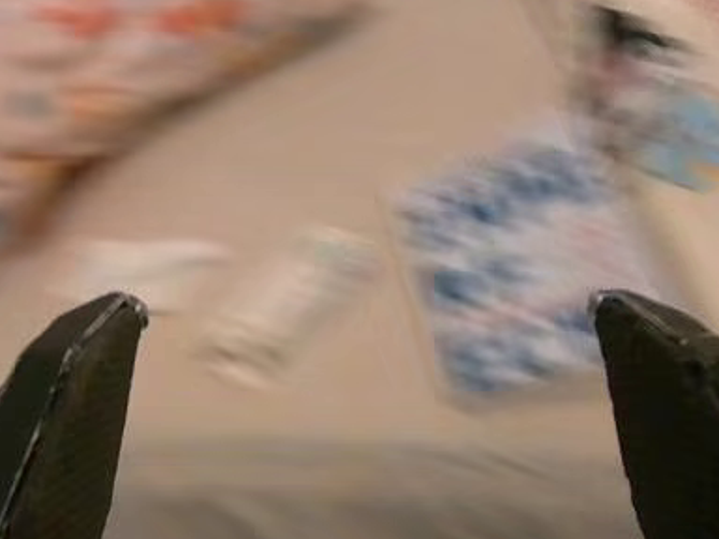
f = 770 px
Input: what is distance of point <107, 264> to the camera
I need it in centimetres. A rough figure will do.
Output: 56
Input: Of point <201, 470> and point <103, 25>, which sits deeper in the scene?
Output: point <103, 25>
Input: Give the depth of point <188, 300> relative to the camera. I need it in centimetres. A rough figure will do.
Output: 54
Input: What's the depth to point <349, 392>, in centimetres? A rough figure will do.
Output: 49
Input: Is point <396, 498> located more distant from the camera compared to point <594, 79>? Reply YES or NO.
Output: NO
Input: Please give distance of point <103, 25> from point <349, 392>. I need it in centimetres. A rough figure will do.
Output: 36
